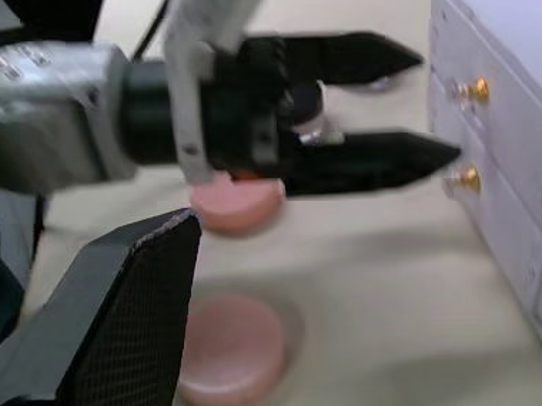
### How far off is the surface at (x=247, y=399) from the surface at (x=159, y=348)? [cm] Round it.
18 centimeters

### What is the distance between the surface at (x=459, y=47) and the surface at (x=351, y=244), measured point to point? [cm] Round it.
12 centimeters

### Which is farther from the spot the photo was taken from, the surface at (x=351, y=244) or the surface at (x=127, y=277)?
the surface at (x=351, y=244)

### How far is the surface at (x=127, y=277) away from the surface at (x=6, y=66)? [cm] Round it.
20 centimeters

### Is the camera more than 60 centimeters away from the surface at (x=348, y=345)?
nope

